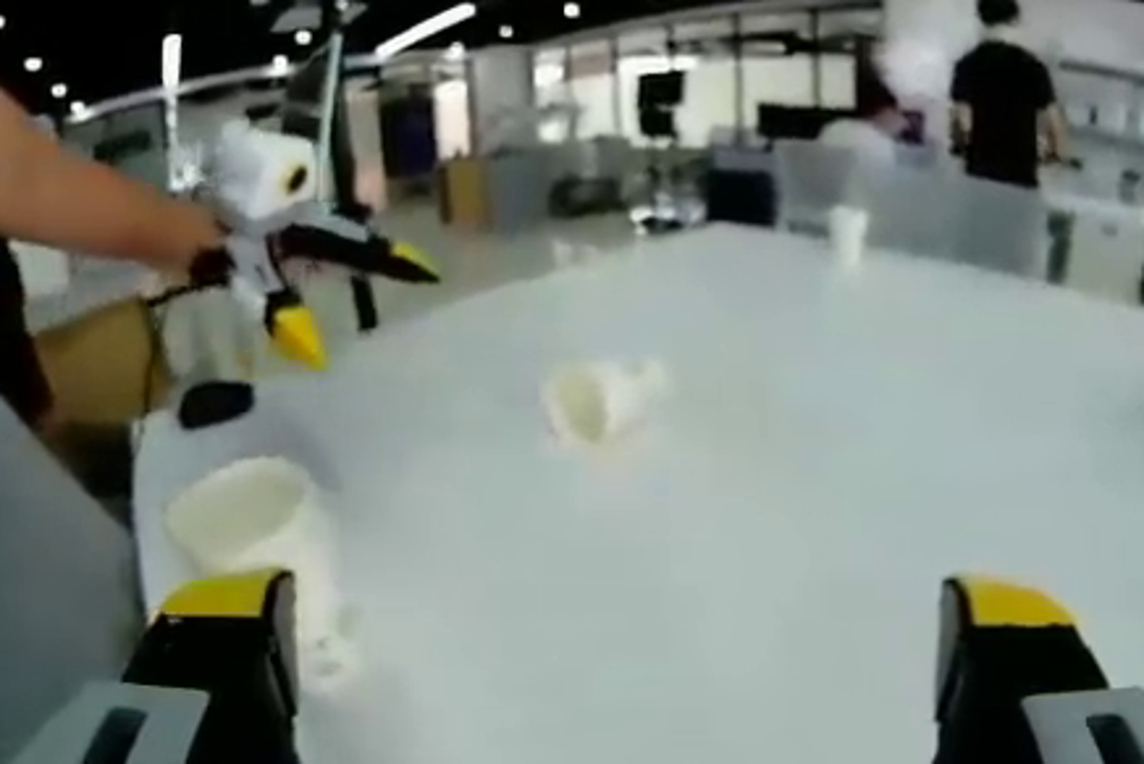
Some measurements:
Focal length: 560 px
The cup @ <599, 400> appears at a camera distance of 0.421 meters.
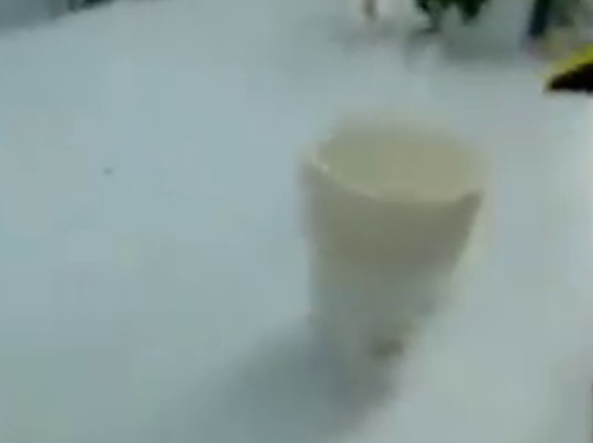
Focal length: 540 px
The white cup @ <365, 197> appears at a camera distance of 0.188 meters.
